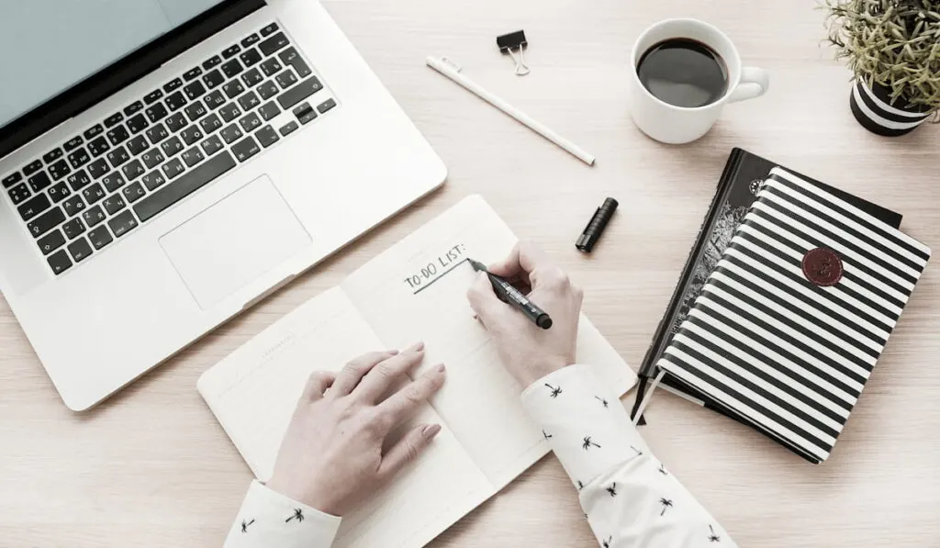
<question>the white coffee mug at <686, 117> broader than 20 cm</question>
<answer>no</answer>
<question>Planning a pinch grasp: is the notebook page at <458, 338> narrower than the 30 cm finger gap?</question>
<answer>yes</answer>
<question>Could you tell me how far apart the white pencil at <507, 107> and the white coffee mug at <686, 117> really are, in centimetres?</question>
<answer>The direct distance between the white pencil at <507, 107> and the white coffee mug at <686, 117> works out to 15.3 cm.</answer>
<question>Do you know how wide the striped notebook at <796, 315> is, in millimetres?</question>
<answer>For the striped notebook at <796, 315>, the width is 143 mm.</answer>
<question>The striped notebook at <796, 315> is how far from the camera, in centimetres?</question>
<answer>The depth of the striped notebook at <796, 315> is 80.0 cm.</answer>
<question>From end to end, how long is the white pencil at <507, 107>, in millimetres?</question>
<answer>Based on the photo, the length of the white pencil at <507, 107> is estimated at 169 mm.</answer>
